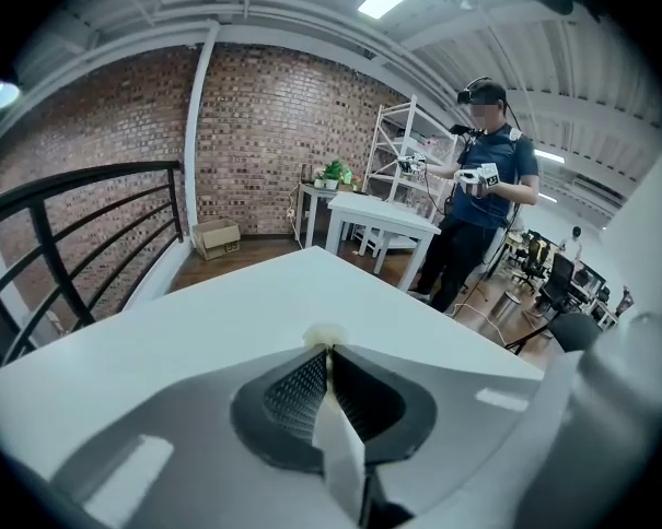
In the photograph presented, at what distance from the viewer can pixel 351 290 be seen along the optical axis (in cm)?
21.4

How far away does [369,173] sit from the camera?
2.14m

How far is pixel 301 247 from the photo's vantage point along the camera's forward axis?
202.1 centimetres

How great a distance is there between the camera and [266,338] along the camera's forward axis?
5.17 inches

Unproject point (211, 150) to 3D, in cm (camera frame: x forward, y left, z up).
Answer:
(130.3, 124.6, 121.5)

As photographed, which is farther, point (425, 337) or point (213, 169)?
point (213, 169)

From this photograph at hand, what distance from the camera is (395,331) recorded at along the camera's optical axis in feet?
0.54

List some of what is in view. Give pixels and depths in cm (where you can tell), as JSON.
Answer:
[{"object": "person", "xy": [475, 200]}, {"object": "tabletop", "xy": [232, 307], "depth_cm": 15.0}, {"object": "tissue", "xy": [327, 337]}]

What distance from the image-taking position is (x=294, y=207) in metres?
2.03

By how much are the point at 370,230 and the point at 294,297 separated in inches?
76.07

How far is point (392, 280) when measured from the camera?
70.08 inches

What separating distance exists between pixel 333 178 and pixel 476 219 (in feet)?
3.87

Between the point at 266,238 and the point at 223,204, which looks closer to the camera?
the point at 223,204

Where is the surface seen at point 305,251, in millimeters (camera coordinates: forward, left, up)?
(284, 44, 22)

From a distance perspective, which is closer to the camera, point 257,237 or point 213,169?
point 213,169

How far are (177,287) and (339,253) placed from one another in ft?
5.74

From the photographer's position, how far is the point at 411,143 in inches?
60.53

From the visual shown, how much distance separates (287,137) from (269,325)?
82.63 inches
